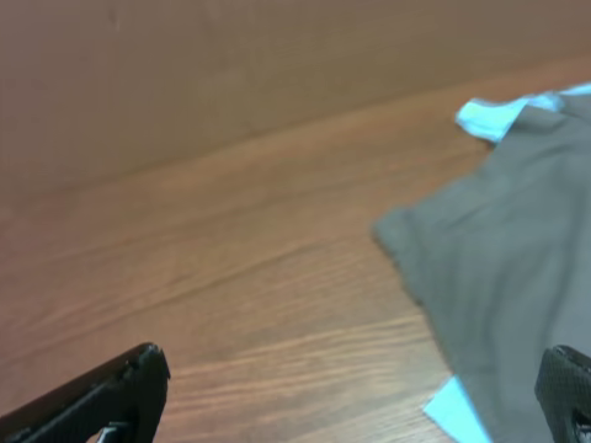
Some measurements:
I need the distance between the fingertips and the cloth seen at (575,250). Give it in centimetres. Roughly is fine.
34 cm
